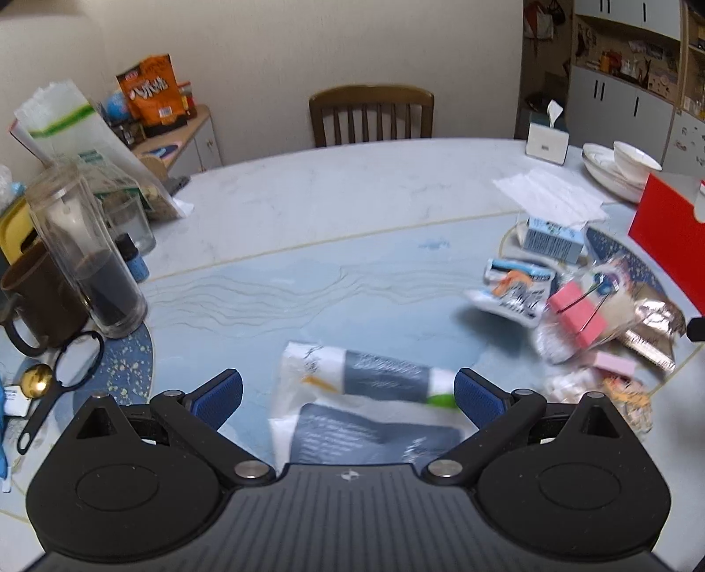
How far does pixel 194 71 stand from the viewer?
0.868 m

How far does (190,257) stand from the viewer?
370mm

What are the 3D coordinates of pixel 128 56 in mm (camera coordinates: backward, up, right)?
(-734, 840, -783)

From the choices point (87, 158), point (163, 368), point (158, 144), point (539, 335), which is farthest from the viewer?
point (158, 144)

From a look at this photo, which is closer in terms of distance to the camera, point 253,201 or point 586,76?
point 253,201

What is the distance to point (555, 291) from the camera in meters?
0.292

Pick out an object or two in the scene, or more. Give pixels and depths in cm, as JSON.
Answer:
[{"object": "tissue pack", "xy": [370, 396], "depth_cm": 16.7}]

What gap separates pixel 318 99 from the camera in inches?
40.14

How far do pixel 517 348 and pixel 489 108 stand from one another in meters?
1.349

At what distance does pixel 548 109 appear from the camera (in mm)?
519

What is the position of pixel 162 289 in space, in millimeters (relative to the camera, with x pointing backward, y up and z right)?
(-331, 4, -210)

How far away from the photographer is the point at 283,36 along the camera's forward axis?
864 mm

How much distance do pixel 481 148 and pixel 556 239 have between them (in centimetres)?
35.6

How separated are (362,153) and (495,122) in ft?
3.437

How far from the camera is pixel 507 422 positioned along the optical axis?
7.6cm

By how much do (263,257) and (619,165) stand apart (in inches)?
25.13

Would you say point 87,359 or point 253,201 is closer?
point 87,359

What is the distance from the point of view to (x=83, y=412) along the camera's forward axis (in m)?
0.068
